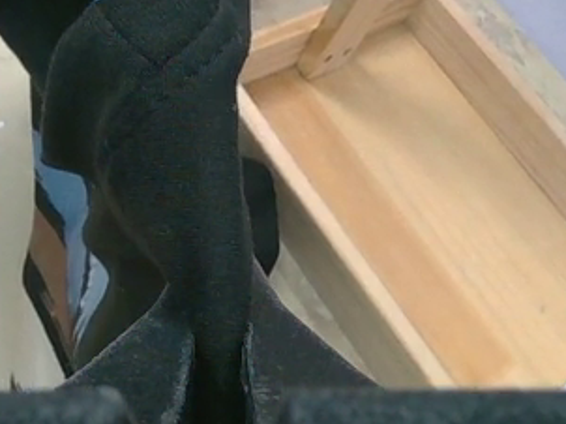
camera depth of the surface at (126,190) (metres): 0.100
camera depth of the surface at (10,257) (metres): 0.463
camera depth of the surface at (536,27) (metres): 0.702
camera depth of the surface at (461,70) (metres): 0.627
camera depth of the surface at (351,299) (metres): 0.487
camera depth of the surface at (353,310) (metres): 0.490
